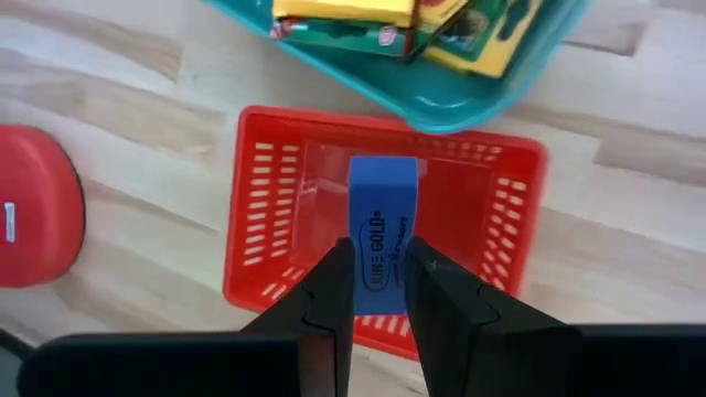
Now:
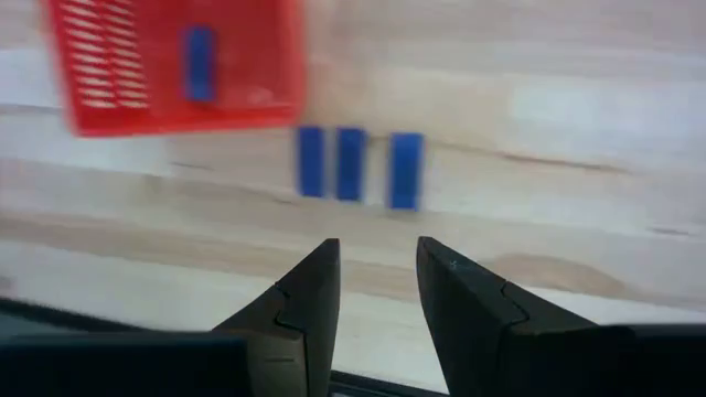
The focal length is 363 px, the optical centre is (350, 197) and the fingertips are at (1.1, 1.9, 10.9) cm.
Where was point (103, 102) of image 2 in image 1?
[254, 258]
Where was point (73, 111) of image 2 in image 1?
[229, 274]
